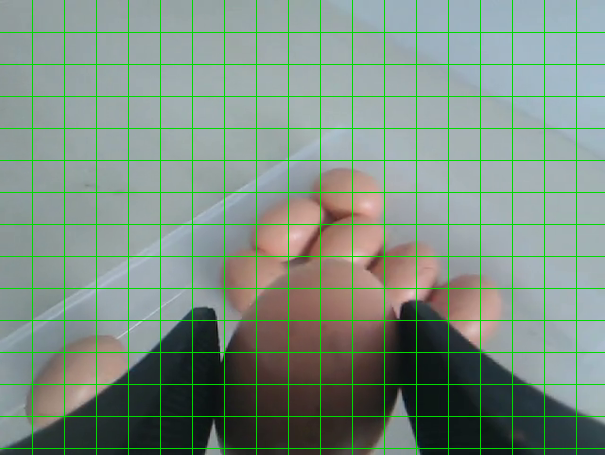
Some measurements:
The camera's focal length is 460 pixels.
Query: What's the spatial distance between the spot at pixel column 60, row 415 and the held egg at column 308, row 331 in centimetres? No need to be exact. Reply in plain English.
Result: In the real scene, the spot at pixel column 60, row 415 and the held egg at column 308, row 331 are separated by 21 cm, point to point.
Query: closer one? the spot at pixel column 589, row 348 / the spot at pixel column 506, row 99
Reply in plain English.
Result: Comparing how far the spot at pixel column 589, row 348 and the spot at pixel column 506, row 99 are from the camera, the nearer is the spot at pixel column 589, row 348.
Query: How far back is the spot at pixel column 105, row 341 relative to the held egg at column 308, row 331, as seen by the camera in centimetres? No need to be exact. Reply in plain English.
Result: Along the optical axis, the spot at pixel column 105, row 341 is offset behind the held egg at column 308, row 331 by 17 cm.
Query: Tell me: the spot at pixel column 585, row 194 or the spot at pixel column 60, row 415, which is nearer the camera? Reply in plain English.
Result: Looking at the spot at pixel column 585, row 194 and the spot at pixel column 60, row 415, the camera sits closer to the spot at pixel column 60, row 415.
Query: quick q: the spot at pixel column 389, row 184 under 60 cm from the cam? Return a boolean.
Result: True
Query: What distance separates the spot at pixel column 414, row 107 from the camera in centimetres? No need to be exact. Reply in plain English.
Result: The spot at pixel column 414, row 107 appears at a camera distance of 47 cm.
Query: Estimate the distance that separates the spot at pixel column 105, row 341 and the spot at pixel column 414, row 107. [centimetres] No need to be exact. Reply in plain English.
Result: The estimated distance from the spot at pixel column 414, row 107 to the spot at pixel column 105, row 341 is 35 cm.
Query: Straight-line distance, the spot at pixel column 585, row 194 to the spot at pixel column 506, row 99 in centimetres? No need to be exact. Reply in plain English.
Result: As the crow flies, the spot at pixel column 585, row 194 to the spot at pixel column 506, row 99 is 12 cm.
